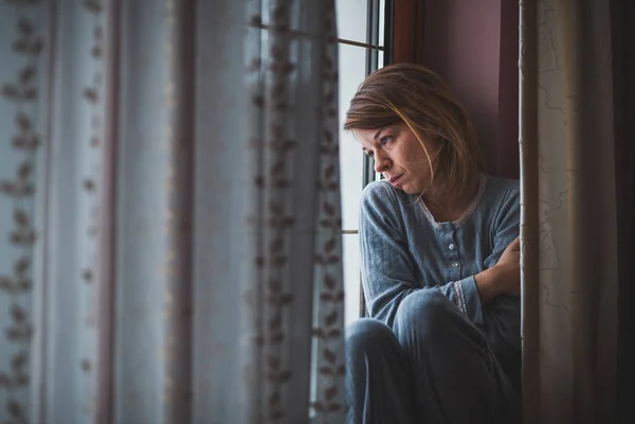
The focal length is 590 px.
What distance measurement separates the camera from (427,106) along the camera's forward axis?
1452 mm

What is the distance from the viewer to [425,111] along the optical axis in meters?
1.45

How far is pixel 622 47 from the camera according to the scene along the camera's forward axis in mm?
1545

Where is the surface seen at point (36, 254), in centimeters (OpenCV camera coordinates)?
(-40, 6, 84)

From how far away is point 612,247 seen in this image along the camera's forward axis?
4.62 ft

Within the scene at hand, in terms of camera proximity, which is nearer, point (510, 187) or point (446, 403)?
point (446, 403)

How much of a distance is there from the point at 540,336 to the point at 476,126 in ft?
2.01

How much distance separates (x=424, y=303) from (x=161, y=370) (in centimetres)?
56

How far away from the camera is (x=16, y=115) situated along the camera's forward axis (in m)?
0.82

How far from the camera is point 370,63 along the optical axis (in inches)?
68.1

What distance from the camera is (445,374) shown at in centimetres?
119

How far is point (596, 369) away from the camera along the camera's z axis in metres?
1.39

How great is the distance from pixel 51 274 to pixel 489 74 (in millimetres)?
1225

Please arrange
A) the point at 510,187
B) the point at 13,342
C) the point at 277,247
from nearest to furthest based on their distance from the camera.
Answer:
1. the point at 13,342
2. the point at 277,247
3. the point at 510,187

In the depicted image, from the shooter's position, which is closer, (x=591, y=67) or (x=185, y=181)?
(x=185, y=181)

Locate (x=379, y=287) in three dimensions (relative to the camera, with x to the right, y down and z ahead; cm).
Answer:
(15, 18, 141)

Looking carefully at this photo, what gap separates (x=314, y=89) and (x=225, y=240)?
31 cm

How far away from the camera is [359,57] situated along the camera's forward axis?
5.60 ft

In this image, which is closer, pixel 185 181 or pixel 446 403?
pixel 185 181

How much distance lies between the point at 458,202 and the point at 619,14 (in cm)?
64

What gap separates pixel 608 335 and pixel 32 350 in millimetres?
1230

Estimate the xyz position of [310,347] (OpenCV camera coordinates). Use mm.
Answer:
(-12, 234, 1025)

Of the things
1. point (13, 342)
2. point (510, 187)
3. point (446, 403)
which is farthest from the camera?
point (510, 187)
